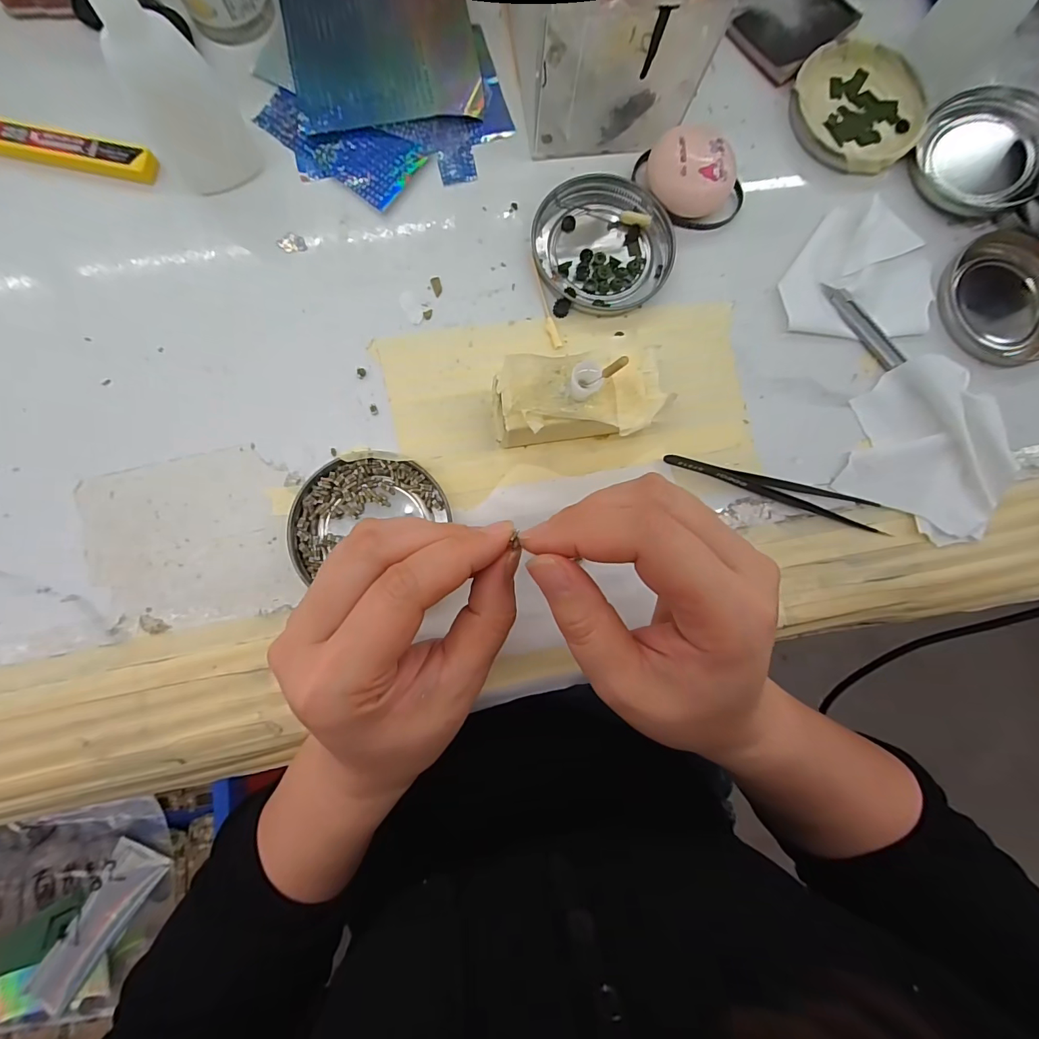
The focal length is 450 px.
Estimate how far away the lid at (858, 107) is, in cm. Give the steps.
Opposite edges: (789, 107), (927, 107)
Real size across the line of sight ≈ 8.4 cm
Size in the image = 927 - 789 = 138 px
Distance from the camera = focal length * real size / size in the image = 450 * 8.4 / 138 = 27.4 cm
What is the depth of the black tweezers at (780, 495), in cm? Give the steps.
Opposite edges: (663, 459), (887, 533)
Real size across the line of sight ≈ 13.0 cm
Size in the image = sqrt((887 - 663)^2 + (533 - 459)^2) = 236 px
Distance from the camera = focal length * real size / size in the image = 450 * 13.0 / 236 = 24.8 cm
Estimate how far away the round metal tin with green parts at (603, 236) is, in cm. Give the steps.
Opposite edges: (530, 245), (675, 245)
Real size across the line of sight ≈ 8.2 cm
Size in the image = 675 - 530 = 145 px
Distance from the camera = focal length * real size / size in the image = 450 * 8.2 / 145 = 25.4 cm
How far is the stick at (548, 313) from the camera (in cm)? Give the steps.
Opposite edges: (532, 262), (562, 348)
Real size across the line of sight ≈ 5.1 cm
Size in the image = sqrt((562 - 532)^2 + (348 - 262)^2) = 91 px
Distance from the camera = focal length * real size / size in the image = 450 * 5.1 / 91 = 25.2 cm
